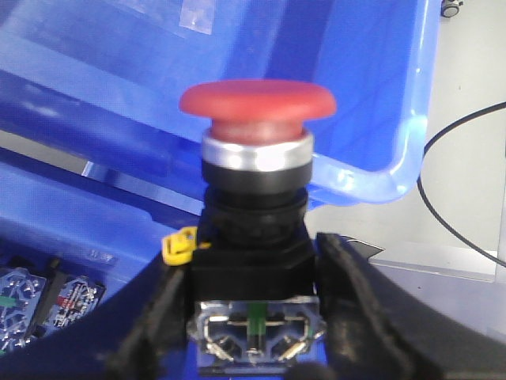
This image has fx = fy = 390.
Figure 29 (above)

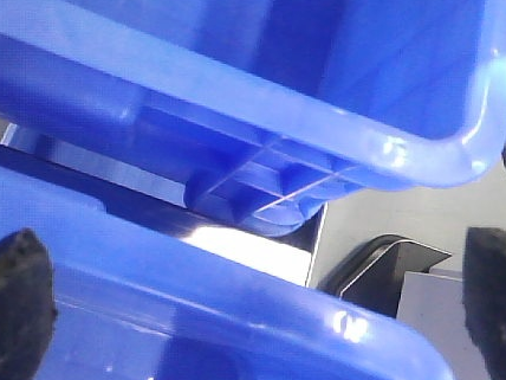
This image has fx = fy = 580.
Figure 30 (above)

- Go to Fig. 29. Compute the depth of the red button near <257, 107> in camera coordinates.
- 0.086m
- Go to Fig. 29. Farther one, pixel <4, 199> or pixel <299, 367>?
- pixel <4, 199>
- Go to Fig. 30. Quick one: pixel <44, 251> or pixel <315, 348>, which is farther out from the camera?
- pixel <315, 348>
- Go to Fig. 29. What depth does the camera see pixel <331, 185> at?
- 0.170m
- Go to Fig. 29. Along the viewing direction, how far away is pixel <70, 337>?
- 0.063m
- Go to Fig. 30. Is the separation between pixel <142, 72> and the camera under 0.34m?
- yes
